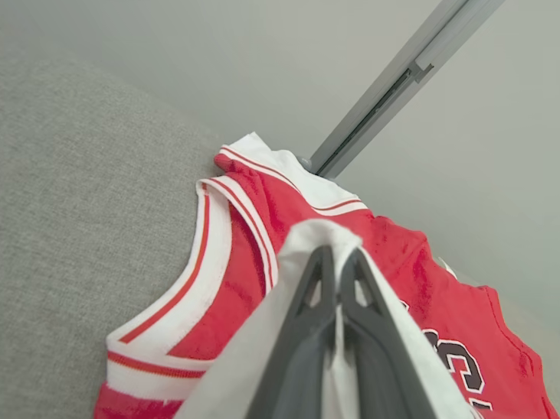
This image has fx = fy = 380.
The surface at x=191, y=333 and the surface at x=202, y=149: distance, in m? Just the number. 0.173
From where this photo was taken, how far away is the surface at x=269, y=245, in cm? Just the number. 26.2
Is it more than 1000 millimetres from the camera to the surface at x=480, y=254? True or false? False
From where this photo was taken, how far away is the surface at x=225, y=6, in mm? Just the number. 567
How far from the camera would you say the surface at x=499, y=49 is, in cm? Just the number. 54.5
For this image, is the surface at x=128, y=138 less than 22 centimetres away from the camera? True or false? False
